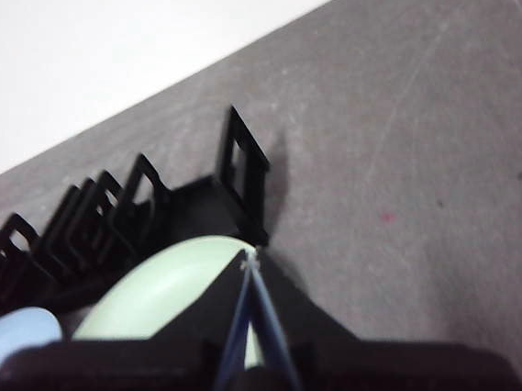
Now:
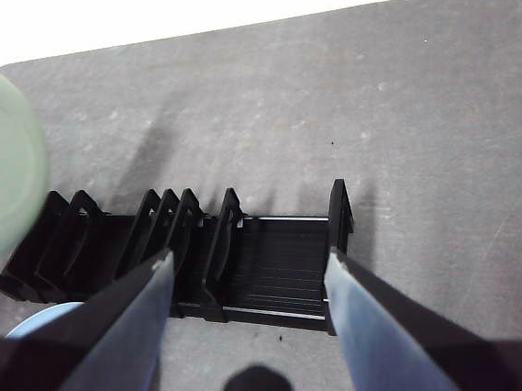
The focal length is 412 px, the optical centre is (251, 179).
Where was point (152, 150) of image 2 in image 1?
hidden
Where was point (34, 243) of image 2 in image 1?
out of view
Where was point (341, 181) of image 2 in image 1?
[231, 109]
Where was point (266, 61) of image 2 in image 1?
[193, 95]
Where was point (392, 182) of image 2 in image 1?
[299, 124]
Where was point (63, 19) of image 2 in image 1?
[23, 125]
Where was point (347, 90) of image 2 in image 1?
[258, 85]
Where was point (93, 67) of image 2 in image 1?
[52, 156]
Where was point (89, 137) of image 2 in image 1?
[43, 202]
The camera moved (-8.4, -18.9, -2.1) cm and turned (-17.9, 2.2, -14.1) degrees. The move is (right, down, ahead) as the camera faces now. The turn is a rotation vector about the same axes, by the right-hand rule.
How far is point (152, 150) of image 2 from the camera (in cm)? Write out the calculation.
In image 1: hidden, so can't triangulate
Depth by eye ≈ 59.3 cm
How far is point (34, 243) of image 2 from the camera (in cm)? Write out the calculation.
In image 1: out of view, so can't triangulate
Depth by eye ≈ 44.3 cm
